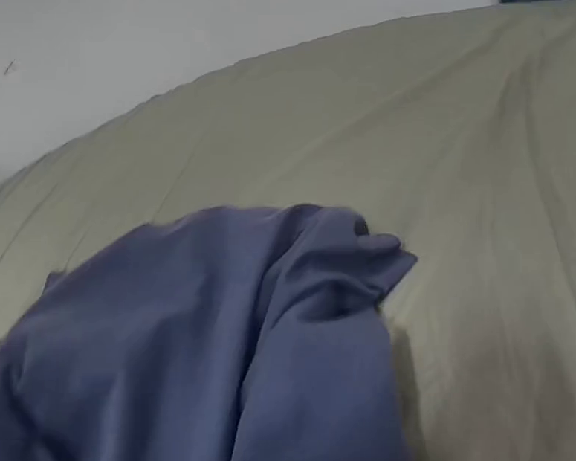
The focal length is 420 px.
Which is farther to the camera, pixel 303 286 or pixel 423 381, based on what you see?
pixel 303 286

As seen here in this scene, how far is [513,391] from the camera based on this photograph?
136mm

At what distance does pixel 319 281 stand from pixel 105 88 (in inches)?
39.72

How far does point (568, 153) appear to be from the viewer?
0.23 meters

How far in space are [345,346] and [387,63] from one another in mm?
415

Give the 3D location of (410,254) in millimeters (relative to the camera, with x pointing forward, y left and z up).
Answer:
(211, -63, -12)

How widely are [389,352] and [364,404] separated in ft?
0.08

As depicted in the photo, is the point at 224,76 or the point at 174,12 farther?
the point at 174,12

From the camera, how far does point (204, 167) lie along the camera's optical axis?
16.48 inches

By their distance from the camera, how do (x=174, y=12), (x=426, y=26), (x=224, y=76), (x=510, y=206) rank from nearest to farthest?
(x=510, y=206) → (x=426, y=26) → (x=224, y=76) → (x=174, y=12)

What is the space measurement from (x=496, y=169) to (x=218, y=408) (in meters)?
0.21

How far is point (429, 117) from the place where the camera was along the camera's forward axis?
0.33m

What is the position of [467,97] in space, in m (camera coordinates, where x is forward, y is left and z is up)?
(0.333, -0.146, 0.120)

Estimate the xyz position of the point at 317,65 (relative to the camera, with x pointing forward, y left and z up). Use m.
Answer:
(0.588, -0.031, 0.236)

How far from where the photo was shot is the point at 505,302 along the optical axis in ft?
0.55

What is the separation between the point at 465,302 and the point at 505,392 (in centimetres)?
4.9

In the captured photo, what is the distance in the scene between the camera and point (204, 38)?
900 mm

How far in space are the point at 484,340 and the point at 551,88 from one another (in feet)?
0.85

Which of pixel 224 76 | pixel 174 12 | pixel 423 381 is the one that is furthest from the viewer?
pixel 174 12

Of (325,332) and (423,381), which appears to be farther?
(325,332)

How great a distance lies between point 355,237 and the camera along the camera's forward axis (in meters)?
0.21

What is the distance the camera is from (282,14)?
33.38 inches

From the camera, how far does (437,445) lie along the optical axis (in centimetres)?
13.4
